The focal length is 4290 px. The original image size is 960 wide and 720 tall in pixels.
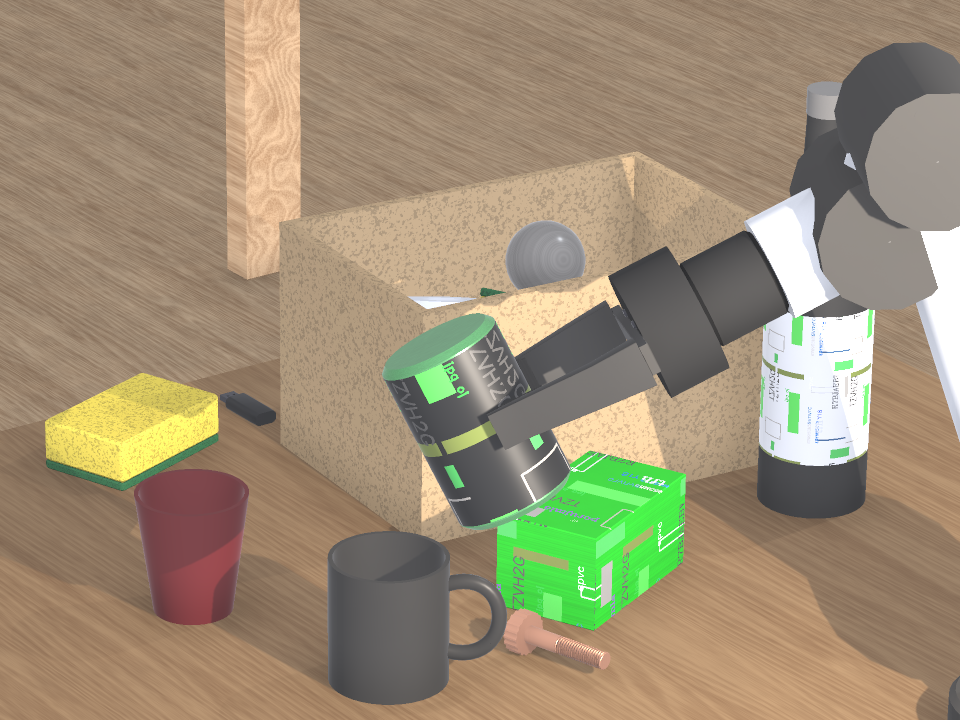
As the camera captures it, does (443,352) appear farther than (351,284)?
No

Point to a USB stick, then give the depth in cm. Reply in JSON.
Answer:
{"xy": [248, 408], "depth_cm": 311.0}

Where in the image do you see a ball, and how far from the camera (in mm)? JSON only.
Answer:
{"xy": [544, 255], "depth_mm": 3006}

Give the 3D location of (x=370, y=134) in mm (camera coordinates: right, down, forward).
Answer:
(-146, -300, 5707)

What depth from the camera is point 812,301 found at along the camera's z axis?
2.52 meters

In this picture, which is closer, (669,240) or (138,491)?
(138,491)

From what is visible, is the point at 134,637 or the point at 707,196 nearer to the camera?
the point at 134,637

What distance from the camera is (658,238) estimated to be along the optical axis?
3.14m

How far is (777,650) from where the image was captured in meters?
2.78

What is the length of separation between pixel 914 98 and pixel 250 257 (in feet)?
9.21

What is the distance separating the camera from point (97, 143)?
5.66 meters

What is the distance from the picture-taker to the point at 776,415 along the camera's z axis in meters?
2.95

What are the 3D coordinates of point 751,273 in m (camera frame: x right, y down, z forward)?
(0.159, -0.051, 2.507)

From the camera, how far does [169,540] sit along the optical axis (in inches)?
109.15

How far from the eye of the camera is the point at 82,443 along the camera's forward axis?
3.00 meters

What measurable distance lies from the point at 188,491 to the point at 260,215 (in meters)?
2.37

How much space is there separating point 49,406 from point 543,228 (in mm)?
1913

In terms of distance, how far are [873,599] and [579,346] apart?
376 mm

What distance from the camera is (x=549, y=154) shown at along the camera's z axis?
222.15 inches
